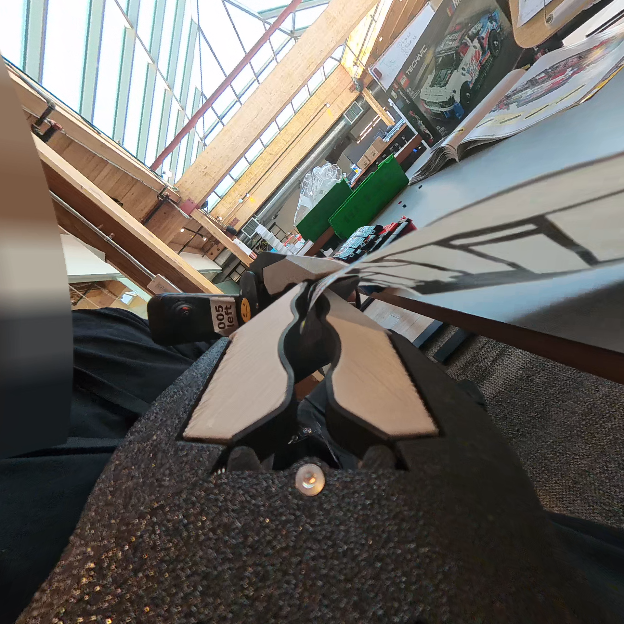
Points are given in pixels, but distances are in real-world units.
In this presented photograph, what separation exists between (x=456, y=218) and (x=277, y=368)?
81 mm

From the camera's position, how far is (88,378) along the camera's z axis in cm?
29.1

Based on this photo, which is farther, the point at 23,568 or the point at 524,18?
the point at 524,18

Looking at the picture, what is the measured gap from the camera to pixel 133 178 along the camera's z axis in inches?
165.53

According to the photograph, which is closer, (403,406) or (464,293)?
(403,406)

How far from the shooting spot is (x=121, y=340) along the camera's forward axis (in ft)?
1.130

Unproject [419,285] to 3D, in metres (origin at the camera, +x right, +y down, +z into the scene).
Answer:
(0.057, -0.014, 0.139)

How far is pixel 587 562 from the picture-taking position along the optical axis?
0.532ft

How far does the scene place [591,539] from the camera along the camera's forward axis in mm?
173

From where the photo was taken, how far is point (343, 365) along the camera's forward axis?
84 millimetres

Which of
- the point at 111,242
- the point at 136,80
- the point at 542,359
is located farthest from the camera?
the point at 136,80

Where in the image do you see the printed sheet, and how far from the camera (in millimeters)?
(473, 250), 106 millimeters

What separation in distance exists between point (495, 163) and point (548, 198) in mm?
413

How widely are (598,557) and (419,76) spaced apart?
1.105m

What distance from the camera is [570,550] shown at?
172 mm

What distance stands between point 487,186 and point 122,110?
6.255 m

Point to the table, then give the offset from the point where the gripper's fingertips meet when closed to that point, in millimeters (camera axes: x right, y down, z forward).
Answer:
(506, 162), offset (275, -197, 216)

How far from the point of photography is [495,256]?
11.4 centimetres

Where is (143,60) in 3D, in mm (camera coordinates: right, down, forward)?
(-3055, -4552, 4747)
